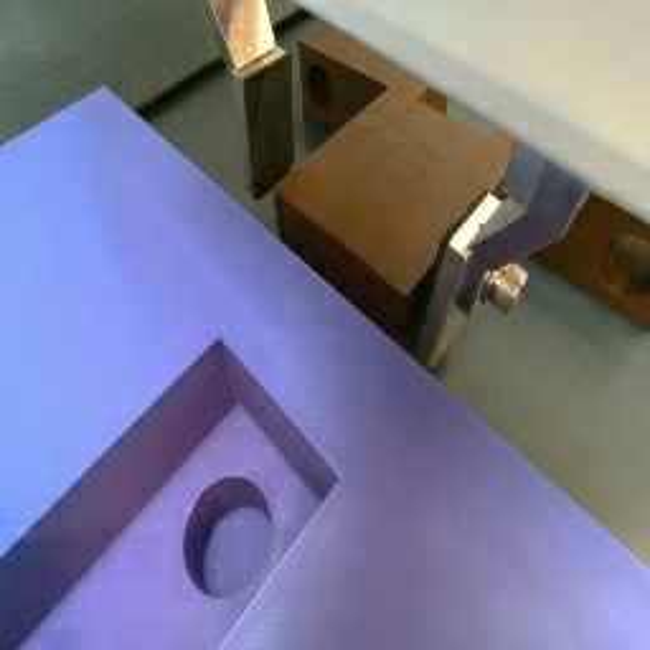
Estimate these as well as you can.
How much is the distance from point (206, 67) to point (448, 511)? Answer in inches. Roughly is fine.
10
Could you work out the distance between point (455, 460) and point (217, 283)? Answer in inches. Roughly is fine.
2
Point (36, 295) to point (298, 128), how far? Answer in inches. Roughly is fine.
6
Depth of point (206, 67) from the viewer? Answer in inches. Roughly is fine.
10
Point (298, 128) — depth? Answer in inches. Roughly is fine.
9
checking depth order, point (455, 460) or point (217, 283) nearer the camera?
point (455, 460)
